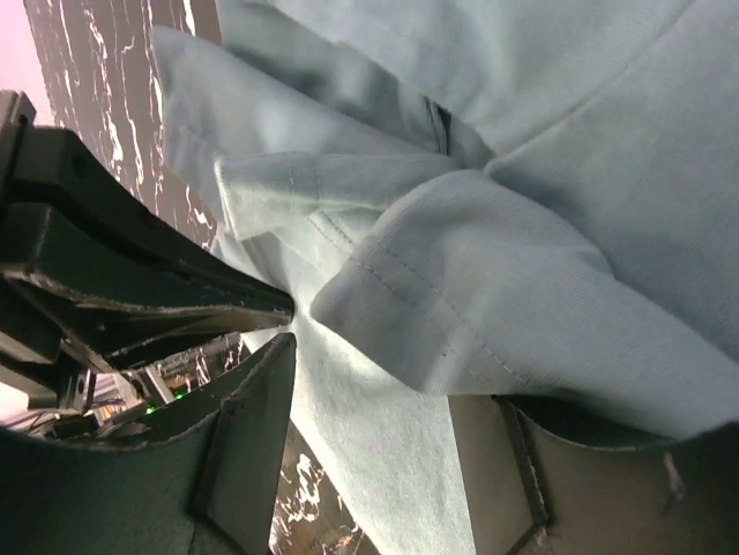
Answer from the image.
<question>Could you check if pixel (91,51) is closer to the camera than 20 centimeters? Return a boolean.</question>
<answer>false</answer>
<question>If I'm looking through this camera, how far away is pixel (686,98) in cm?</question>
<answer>8.2 centimeters</answer>
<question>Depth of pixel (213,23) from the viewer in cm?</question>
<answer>20.8 centimeters</answer>
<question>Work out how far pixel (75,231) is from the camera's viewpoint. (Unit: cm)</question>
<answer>13.3 centimeters</answer>
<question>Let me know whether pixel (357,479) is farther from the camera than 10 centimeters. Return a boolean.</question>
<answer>true</answer>
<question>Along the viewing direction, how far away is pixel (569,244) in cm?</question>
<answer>9.7 centimeters</answer>
